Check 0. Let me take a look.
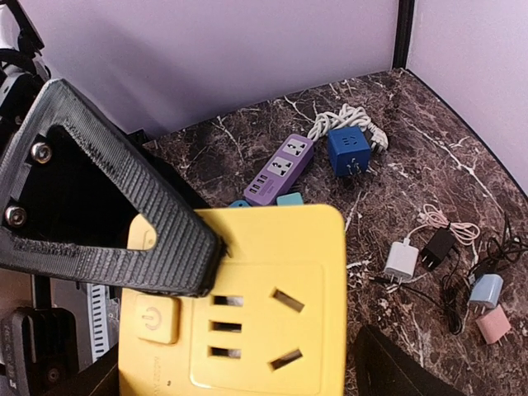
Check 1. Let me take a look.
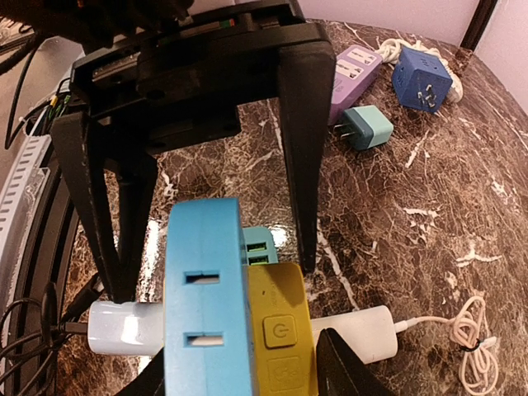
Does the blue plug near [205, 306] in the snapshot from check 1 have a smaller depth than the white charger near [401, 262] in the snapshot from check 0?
Yes

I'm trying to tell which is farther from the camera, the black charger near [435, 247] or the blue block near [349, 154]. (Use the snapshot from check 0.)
blue block

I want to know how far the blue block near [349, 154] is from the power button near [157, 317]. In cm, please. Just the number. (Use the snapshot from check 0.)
42.0

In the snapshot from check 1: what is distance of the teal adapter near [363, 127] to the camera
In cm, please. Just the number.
25.5

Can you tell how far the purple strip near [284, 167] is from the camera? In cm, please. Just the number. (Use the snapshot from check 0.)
46.8

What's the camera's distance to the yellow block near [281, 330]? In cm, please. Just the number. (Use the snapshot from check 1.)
9.6

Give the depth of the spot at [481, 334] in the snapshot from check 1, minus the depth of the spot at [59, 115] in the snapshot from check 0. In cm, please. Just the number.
10.5

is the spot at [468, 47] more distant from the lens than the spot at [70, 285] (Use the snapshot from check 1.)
Yes

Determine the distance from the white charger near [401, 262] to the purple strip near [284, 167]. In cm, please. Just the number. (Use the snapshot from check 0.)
23.8

